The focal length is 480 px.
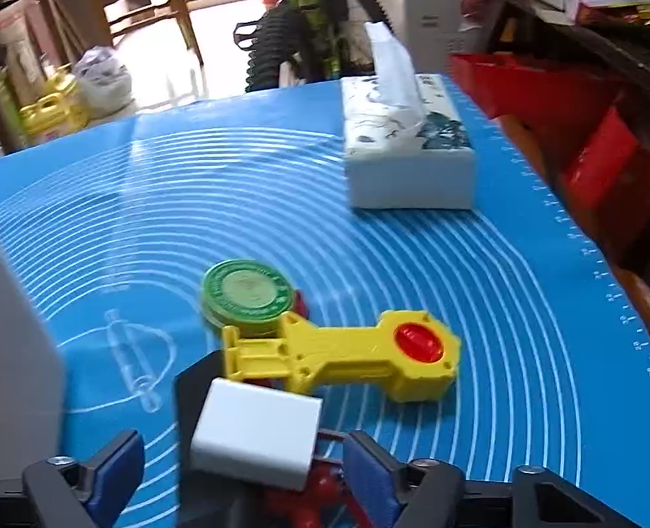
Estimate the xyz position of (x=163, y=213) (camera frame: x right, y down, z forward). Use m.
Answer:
(-0.125, -0.042, 0.365)

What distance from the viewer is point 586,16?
0.661 m

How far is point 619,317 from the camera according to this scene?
0.876 feet

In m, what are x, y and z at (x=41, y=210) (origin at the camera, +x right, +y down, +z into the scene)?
(-0.256, -0.056, 0.390)

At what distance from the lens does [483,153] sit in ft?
1.307

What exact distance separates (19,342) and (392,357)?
0.176 meters

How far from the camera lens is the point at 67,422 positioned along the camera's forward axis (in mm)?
234

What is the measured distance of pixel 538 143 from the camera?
624mm

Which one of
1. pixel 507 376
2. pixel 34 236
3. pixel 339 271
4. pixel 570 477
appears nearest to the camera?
pixel 570 477

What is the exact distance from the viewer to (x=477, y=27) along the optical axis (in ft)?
3.614

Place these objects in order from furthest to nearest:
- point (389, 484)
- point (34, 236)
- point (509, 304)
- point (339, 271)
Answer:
point (34, 236)
point (339, 271)
point (509, 304)
point (389, 484)

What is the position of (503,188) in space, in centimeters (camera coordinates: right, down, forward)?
(14.1, -6.2, 36.2)

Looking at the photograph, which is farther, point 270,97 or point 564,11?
point 564,11

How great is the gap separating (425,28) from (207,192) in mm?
1193

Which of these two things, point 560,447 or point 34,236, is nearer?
point 560,447

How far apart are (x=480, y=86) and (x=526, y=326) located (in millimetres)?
805

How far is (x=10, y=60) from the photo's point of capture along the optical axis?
3.817ft

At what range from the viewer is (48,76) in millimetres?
1433

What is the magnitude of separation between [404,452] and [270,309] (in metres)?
0.095

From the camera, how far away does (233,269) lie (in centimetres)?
25.2

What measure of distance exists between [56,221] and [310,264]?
0.233 metres

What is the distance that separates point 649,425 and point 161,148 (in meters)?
0.450

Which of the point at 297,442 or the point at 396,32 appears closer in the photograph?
the point at 297,442
